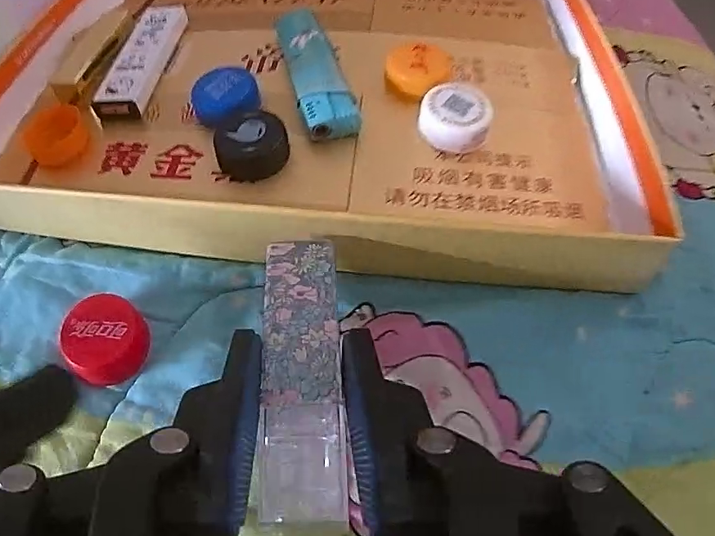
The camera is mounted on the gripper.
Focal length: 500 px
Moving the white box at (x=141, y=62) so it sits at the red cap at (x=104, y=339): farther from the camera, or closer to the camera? closer
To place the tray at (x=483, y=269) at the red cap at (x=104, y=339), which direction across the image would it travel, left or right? left
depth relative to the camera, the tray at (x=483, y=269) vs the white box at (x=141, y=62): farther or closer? closer
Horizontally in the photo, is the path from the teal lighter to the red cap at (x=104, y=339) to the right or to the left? left
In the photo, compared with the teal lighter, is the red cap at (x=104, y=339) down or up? down
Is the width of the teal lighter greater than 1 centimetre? Yes.
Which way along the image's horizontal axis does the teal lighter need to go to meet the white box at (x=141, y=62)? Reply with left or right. left
